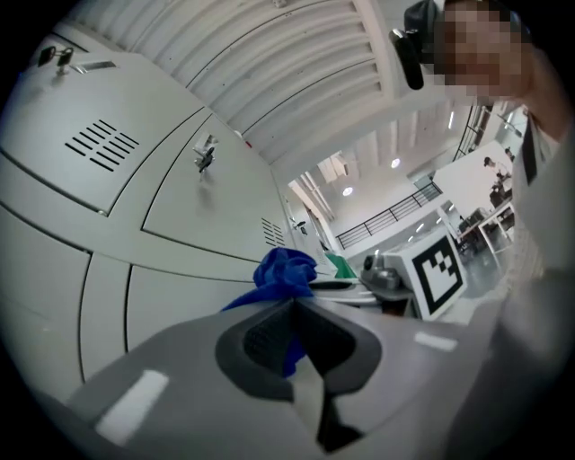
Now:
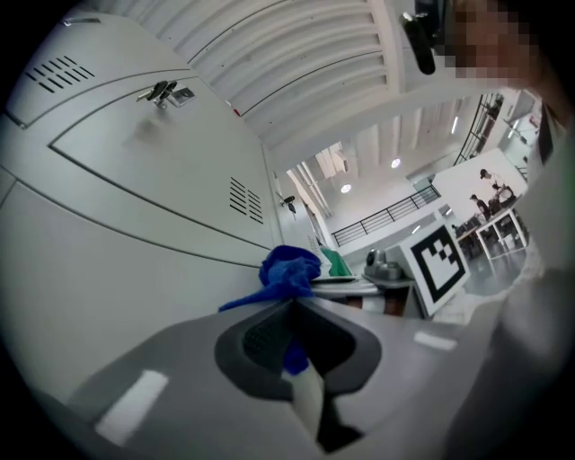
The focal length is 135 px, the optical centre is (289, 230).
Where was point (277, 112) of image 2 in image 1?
[278, 126]
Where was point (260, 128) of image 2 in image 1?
[263, 143]
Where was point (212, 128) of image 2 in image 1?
[239, 174]
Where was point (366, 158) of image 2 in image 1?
[365, 160]
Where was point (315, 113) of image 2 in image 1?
[314, 125]
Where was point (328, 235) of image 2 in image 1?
[332, 239]
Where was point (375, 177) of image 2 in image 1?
[375, 178]
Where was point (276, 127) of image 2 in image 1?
[278, 140]
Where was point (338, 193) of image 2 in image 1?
[340, 196]
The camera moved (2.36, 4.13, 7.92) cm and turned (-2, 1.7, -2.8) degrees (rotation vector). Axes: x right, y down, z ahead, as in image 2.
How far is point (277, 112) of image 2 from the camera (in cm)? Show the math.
Same point in image 1: (278, 126)
Lens distortion: too large to triangulate
Estimated depth ≈ 112.8 cm
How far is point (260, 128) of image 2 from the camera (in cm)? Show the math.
Same point in image 1: (263, 143)
Lens distortion: too large to triangulate
Estimated depth ≈ 124.2 cm
